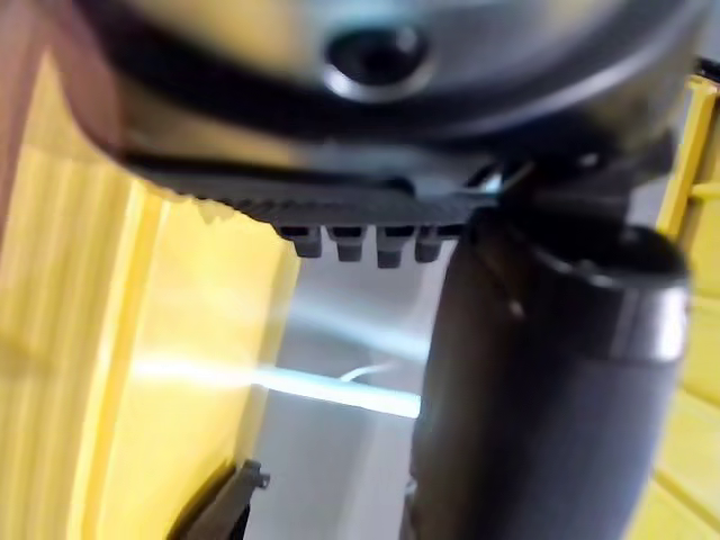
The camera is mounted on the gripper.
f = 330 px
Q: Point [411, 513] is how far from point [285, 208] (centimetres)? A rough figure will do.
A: 7 centimetres
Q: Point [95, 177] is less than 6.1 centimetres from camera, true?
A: No
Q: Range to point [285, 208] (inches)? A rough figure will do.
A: 3 inches
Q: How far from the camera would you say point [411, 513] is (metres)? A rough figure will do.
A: 0.08 metres
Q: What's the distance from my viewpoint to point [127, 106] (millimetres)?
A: 46 millimetres
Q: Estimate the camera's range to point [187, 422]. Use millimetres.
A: 246 millimetres
